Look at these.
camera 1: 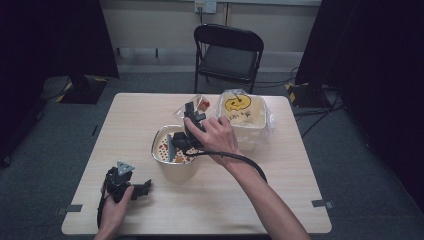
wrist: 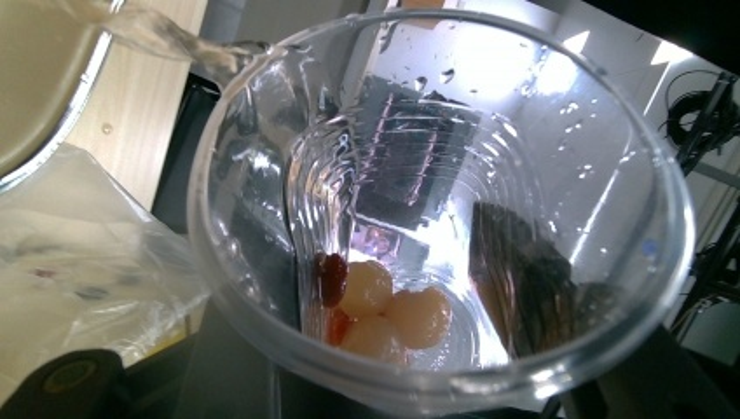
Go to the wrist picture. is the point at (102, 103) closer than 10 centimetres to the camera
no

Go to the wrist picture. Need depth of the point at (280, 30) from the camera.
about 150.9 centimetres

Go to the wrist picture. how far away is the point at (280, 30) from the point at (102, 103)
about 136.1 centimetres

